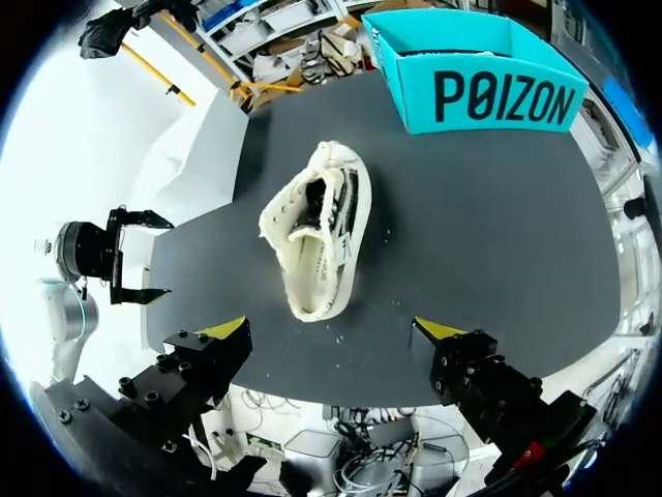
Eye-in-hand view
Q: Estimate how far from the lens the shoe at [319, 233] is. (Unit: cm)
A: 24.3
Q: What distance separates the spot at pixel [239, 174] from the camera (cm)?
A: 44.8
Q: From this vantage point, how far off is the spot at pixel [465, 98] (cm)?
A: 22.6
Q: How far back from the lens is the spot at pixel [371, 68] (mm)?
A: 1261
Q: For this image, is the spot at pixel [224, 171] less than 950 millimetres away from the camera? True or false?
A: True
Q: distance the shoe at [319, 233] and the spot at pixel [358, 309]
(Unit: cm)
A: 11.7
